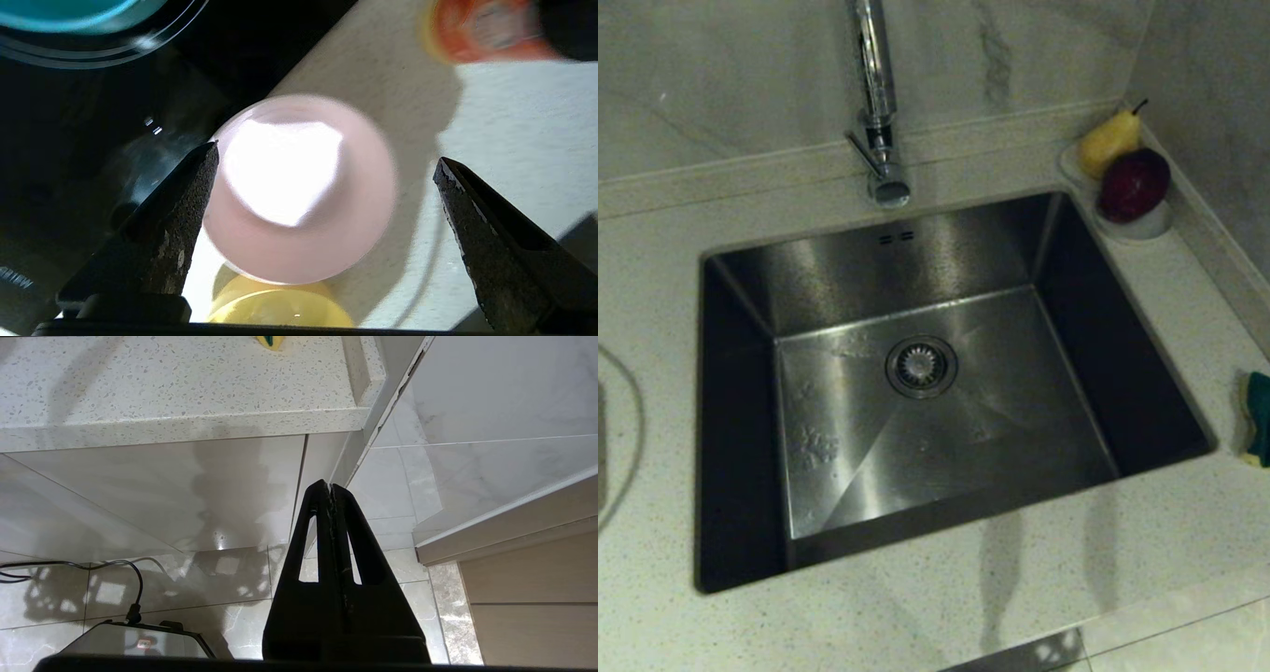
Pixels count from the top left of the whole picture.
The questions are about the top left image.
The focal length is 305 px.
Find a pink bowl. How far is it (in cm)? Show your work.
Pixel: (327, 242)
Endpoints: (291, 283), (313, 95)
Span in pixels = √((313 - 291)² + (283 - 95)²) = 189 px
Physical span ≈ 12.6 cm
Depth = focal length · physical span / span in pixels = 305 · 12.6 / 189 = 20.3 cm
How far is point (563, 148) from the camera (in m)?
0.26
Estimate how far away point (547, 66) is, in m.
0.23
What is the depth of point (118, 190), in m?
0.20
